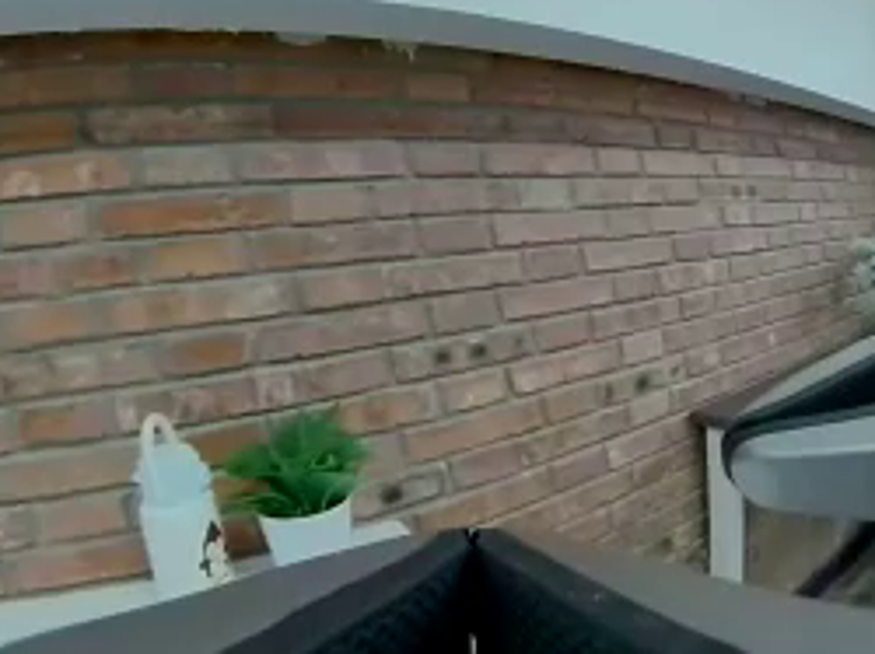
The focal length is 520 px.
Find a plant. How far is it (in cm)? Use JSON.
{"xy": [306, 466], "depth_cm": 54.5}
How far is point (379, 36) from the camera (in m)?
0.72
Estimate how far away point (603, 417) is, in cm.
91.7
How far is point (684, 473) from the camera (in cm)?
101.3
